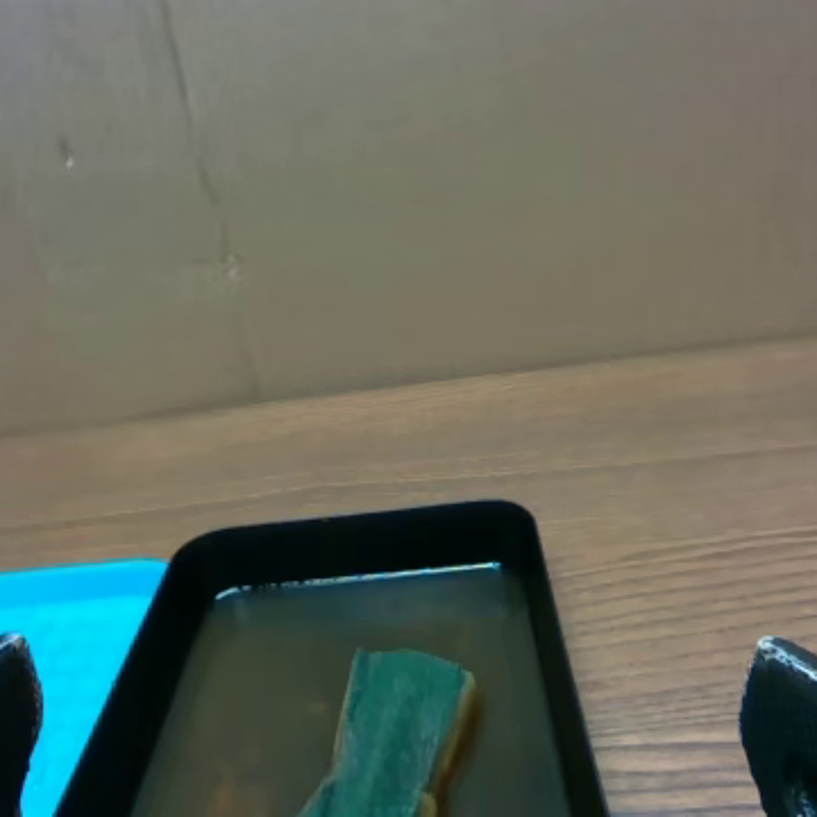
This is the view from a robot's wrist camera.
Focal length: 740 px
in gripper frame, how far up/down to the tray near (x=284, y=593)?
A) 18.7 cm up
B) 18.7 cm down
B

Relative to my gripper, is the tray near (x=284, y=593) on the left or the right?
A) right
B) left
B

